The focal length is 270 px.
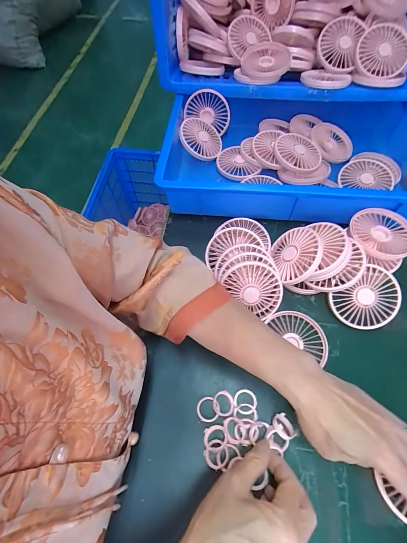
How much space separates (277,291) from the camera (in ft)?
1.185

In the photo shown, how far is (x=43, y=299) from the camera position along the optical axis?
0.612 ft

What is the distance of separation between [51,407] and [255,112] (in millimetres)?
570

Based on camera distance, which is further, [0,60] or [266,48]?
[0,60]

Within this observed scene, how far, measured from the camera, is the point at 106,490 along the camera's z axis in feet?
0.678

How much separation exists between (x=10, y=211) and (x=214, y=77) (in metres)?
0.500

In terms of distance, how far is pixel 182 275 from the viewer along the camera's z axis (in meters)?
0.282

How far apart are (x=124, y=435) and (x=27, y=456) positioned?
0.086 meters

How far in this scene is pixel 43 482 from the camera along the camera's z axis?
0.549 feet

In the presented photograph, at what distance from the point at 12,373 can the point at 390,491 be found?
1.224 ft

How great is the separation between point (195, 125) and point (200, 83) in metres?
0.079

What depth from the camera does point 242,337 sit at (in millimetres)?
272

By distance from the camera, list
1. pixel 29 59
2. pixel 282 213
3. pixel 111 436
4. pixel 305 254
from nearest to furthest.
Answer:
pixel 111 436 < pixel 305 254 < pixel 282 213 < pixel 29 59

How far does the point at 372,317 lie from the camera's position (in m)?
0.356

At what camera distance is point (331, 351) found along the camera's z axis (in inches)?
13.95

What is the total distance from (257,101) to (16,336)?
1.776ft

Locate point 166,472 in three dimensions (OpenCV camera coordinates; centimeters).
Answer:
(-4.2, 22.8, 30.2)

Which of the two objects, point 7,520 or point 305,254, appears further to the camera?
point 305,254

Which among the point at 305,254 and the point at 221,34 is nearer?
the point at 305,254

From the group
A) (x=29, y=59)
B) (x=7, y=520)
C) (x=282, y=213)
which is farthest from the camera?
(x=29, y=59)

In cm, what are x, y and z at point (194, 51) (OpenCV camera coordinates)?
(-1.9, -45.1, 54.5)

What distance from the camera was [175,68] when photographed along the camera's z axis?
52.0 cm

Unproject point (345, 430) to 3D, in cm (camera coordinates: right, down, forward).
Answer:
(13.1, 14.7, 24.5)
